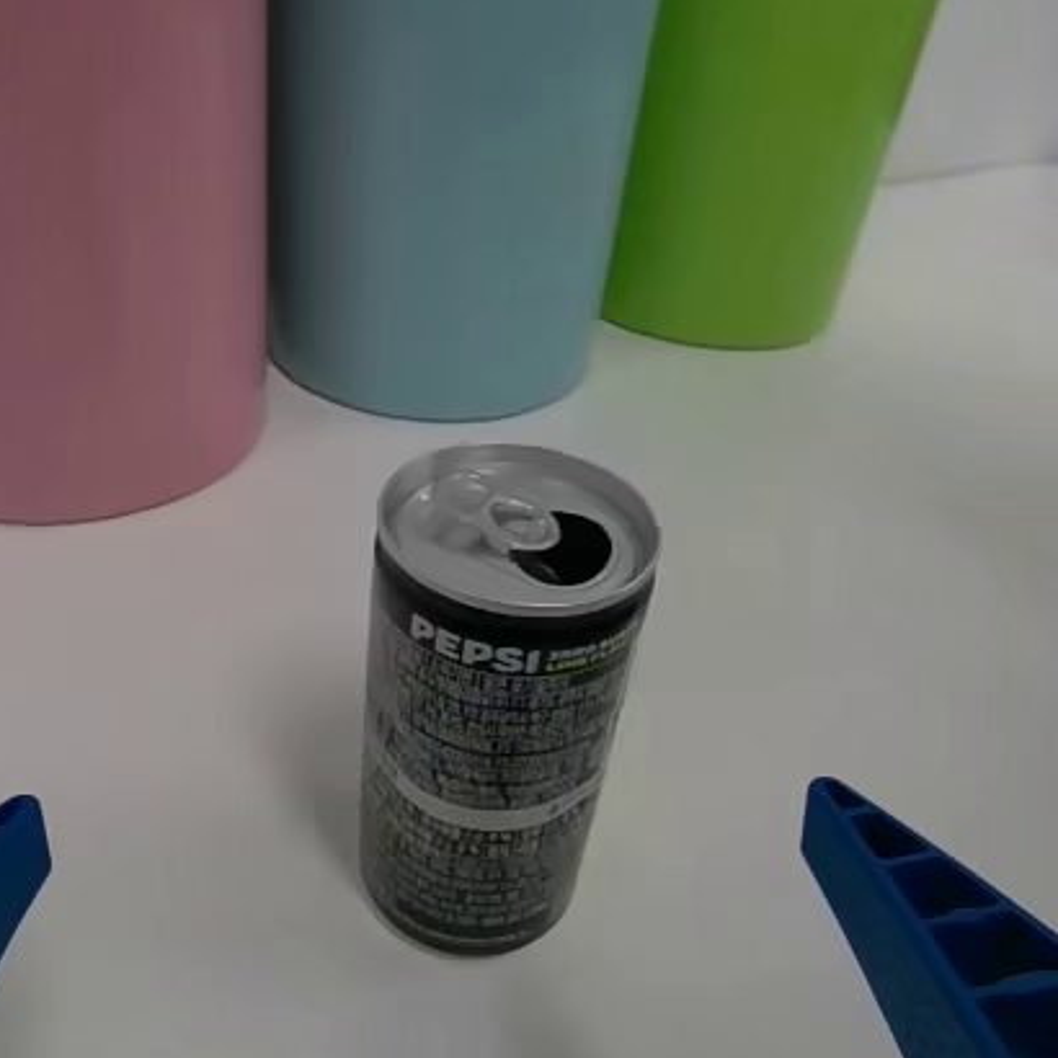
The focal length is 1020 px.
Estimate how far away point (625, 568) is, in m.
0.183
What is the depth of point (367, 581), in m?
0.334
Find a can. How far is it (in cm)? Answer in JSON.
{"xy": [504, 734], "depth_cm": 18.3}
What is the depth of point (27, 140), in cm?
27.3
